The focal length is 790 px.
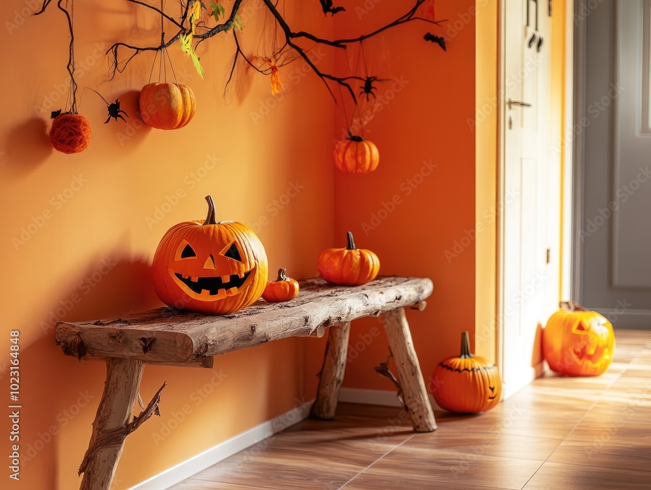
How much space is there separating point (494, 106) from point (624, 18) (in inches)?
85.8

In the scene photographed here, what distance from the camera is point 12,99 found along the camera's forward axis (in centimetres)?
191

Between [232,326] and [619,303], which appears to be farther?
[619,303]

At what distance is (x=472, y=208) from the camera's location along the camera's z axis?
10.8 feet

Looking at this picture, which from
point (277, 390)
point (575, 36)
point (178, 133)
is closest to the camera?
point (178, 133)

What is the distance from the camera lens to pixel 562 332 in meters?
3.93

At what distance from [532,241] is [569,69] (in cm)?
120

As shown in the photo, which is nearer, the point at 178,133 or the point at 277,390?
the point at 178,133

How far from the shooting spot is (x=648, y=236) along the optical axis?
16.6ft

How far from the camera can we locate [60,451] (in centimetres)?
207

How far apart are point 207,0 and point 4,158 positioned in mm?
1009

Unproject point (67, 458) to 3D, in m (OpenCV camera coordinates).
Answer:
(-0.68, 0.56, 2.09)

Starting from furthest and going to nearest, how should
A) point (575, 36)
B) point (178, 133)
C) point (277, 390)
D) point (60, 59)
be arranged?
1. point (575, 36)
2. point (277, 390)
3. point (178, 133)
4. point (60, 59)

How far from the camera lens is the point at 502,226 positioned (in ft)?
11.4

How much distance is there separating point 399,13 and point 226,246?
1.65 m

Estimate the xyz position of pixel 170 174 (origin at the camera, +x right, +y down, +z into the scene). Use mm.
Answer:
(-484, -220, 2477)

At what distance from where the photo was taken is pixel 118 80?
224 cm

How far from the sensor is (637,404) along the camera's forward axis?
133 inches

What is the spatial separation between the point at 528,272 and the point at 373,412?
1099 mm

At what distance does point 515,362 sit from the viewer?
3.68m

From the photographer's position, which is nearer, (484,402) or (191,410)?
(191,410)

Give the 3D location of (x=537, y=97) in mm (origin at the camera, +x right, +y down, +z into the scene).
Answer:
(1060, -736, 3961)

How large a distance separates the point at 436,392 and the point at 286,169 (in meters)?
1.11
